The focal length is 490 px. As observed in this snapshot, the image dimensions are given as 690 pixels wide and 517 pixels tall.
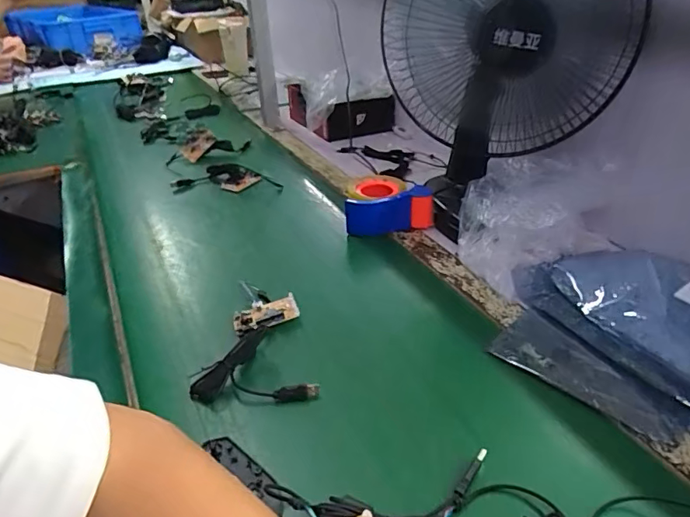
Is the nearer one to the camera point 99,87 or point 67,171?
point 67,171

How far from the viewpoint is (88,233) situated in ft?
2.764

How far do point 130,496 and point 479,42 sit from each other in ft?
2.049

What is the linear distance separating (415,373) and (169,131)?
42.49 inches

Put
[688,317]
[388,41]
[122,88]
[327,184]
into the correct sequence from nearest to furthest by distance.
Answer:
[688,317] → [388,41] → [327,184] → [122,88]

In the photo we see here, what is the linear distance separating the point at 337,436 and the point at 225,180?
681 mm

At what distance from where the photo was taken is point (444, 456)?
0.446 m

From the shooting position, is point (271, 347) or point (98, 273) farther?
point (98, 273)

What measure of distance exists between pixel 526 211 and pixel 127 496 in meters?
0.540

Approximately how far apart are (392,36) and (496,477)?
1.847 ft

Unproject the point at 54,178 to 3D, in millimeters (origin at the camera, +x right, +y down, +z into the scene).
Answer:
(-664, -182, 1155)

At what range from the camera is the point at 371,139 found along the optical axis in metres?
1.255

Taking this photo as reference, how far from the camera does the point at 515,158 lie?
731mm

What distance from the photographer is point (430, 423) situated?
1.564ft

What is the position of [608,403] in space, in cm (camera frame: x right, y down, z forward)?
(26.9, 14.8, 48.6)

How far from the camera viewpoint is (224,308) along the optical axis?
2.114 feet

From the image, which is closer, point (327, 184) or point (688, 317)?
point (688, 317)

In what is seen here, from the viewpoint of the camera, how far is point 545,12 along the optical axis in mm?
591

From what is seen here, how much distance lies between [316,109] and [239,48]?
89.4 centimetres

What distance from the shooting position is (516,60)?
636mm

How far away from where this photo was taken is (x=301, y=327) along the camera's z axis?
612 millimetres

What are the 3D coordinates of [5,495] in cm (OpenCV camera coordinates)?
(-16.3, 11.4, 24.3)

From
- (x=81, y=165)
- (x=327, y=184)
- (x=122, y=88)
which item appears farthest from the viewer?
(x=122, y=88)
